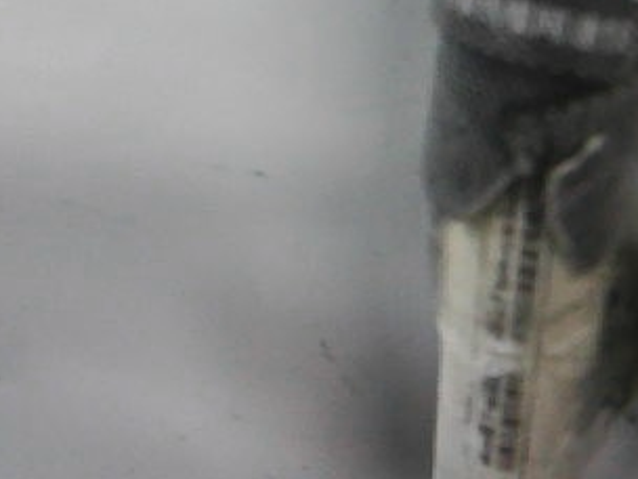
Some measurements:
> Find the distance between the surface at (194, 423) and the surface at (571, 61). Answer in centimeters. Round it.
10 centimetres
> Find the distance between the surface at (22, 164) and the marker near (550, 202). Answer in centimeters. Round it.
8 centimetres
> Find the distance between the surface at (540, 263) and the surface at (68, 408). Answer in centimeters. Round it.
9 centimetres
